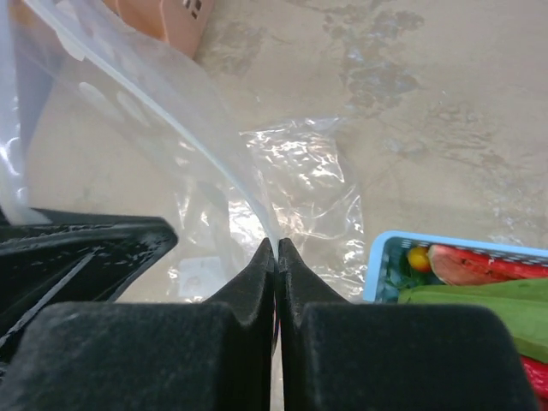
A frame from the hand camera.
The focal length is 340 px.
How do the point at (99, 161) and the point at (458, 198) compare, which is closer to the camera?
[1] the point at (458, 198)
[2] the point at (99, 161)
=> 1
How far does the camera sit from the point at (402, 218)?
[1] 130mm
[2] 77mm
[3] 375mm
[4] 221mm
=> 3
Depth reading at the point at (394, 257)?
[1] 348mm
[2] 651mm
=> 1
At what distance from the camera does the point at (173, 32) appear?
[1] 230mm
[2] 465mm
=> 2
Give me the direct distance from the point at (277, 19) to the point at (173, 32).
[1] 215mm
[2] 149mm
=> 2
